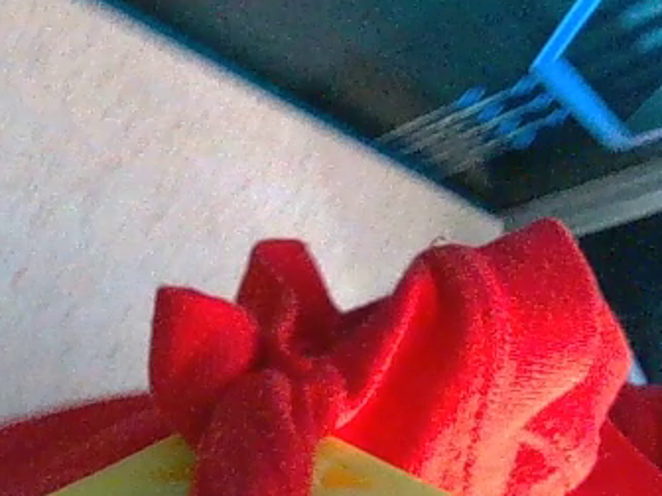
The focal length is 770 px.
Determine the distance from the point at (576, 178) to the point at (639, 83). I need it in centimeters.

17.9

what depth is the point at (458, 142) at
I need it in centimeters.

69.3

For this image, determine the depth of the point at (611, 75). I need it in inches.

24.7

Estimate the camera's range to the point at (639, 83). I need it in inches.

25.4

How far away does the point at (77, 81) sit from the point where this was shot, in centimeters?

37.7

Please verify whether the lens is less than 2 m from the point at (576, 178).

Yes.

